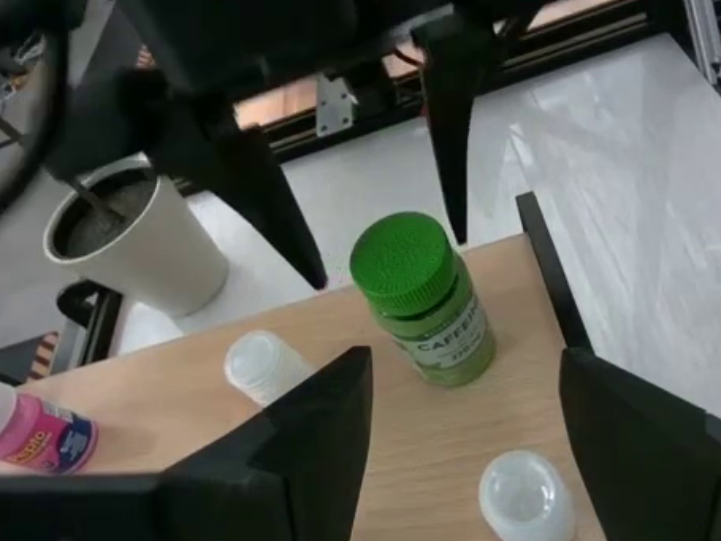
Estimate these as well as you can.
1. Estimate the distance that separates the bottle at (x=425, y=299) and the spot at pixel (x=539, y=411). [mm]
101
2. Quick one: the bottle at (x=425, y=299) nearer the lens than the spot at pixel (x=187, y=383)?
yes
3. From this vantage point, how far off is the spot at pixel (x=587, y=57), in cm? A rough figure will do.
60
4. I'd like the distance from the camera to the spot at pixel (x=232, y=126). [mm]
196
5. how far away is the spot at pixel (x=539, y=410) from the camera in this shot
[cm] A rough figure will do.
26
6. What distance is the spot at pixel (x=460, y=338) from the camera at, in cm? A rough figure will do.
24
